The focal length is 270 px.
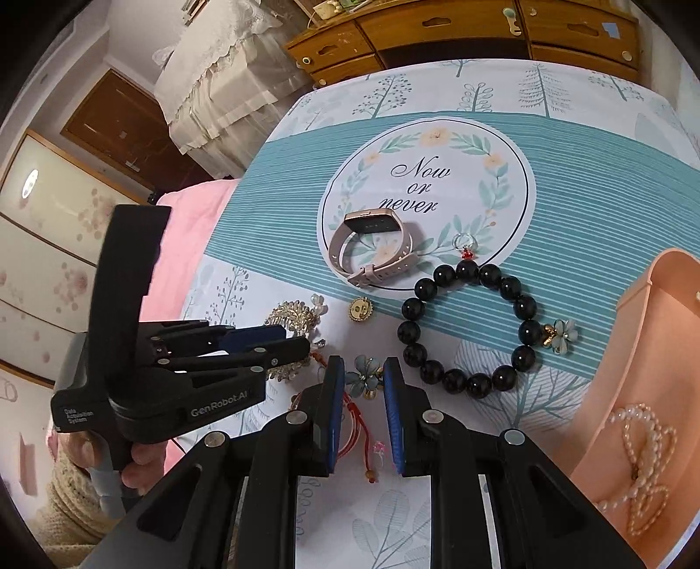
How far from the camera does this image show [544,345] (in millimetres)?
131

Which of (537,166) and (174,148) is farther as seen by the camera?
(174,148)

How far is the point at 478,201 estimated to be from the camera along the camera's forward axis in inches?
7.18

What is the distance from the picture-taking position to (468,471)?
0.181 feet

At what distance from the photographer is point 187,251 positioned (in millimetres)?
720

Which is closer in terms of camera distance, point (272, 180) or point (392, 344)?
point (392, 344)

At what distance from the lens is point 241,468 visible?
6.3 cm

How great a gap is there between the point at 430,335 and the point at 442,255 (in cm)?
5.8

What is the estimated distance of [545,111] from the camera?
169 millimetres

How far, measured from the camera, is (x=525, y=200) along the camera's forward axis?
16.3 centimetres

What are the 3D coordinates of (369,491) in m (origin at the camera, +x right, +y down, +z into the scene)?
(0.006, 0.133, 0.154)

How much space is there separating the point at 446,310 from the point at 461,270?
29 millimetres

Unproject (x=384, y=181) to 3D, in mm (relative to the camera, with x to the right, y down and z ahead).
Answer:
(22, -112, 234)

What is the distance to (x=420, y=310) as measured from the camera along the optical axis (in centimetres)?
17.1

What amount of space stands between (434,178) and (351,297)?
0.124 metres

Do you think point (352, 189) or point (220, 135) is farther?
point (220, 135)

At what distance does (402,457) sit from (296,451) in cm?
3.1
